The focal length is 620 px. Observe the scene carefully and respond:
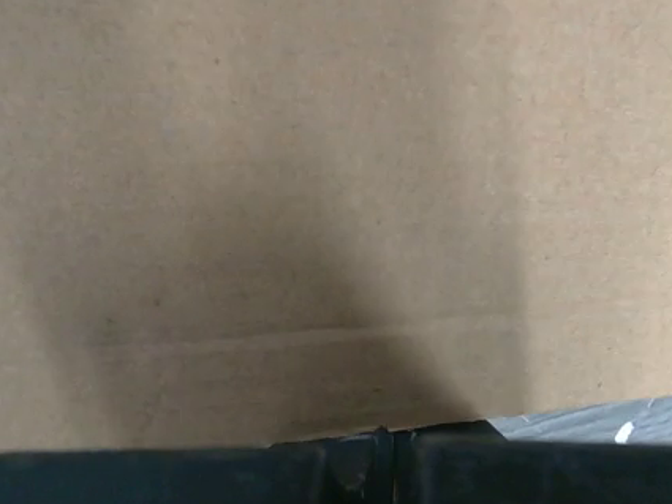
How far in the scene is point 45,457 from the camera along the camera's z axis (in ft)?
0.12

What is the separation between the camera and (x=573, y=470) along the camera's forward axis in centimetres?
3.2

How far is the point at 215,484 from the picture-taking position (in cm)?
3.4

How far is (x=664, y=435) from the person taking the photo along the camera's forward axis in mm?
173

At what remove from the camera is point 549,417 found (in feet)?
0.54

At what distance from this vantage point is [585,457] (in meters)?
0.03
